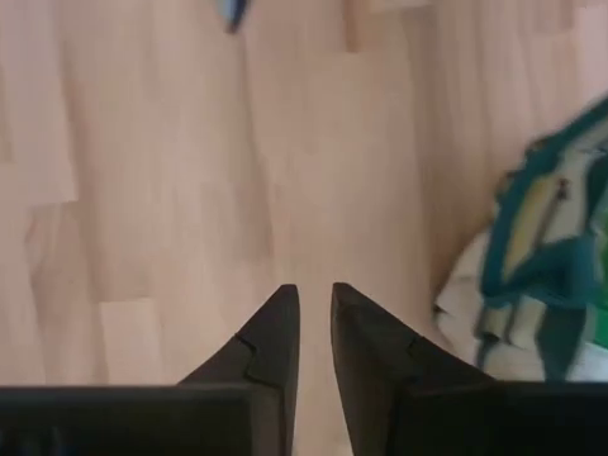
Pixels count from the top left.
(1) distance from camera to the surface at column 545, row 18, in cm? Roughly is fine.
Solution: About 30 cm from the camera.
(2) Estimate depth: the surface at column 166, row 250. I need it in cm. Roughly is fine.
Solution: I'd estimate 30 cm.
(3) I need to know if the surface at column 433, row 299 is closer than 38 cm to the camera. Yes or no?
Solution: Yes.
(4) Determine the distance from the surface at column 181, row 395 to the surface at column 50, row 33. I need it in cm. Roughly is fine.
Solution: Around 35 cm, point to point.
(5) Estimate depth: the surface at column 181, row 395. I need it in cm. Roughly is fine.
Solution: 3 cm, roughly.
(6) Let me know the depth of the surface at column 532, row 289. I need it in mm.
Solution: Roughly 157 mm from the viewpoint.
